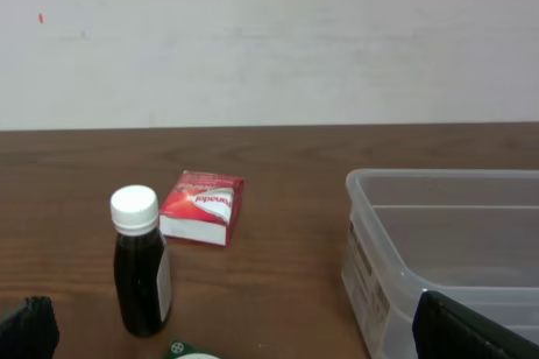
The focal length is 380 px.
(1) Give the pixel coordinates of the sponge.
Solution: not in this picture
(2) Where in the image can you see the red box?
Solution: 204,206
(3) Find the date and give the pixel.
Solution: not in this picture
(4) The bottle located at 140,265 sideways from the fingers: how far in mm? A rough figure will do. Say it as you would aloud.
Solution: fifty-seven millimetres left
